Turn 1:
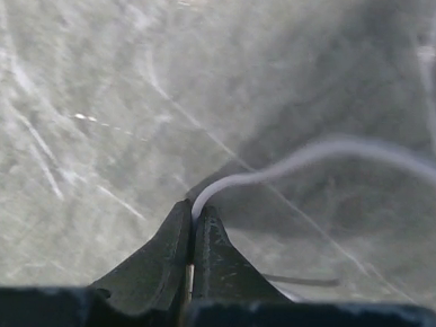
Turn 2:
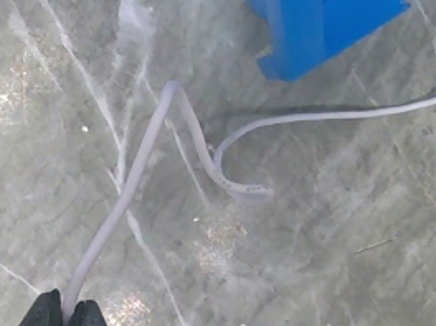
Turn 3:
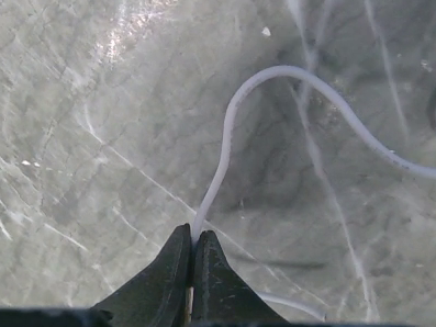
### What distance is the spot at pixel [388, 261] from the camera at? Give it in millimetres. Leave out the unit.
164

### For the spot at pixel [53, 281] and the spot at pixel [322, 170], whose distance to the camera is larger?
spot at pixel [53, 281]

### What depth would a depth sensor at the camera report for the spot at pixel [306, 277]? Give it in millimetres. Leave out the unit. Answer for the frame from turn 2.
275

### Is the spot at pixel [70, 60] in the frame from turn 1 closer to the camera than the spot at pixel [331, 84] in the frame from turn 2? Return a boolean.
True

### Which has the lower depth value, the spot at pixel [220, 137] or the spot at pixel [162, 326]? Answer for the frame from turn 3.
spot at pixel [162, 326]

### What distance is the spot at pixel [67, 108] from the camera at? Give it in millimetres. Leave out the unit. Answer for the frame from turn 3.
153

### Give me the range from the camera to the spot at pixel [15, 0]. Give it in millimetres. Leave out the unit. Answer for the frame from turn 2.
245

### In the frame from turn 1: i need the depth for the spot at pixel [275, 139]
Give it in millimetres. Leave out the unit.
131

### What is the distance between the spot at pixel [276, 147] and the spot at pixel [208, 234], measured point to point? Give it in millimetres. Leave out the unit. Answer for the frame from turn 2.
44

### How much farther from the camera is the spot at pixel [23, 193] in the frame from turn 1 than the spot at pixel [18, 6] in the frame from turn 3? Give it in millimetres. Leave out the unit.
34

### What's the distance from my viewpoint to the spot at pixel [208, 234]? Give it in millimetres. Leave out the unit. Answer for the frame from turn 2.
267

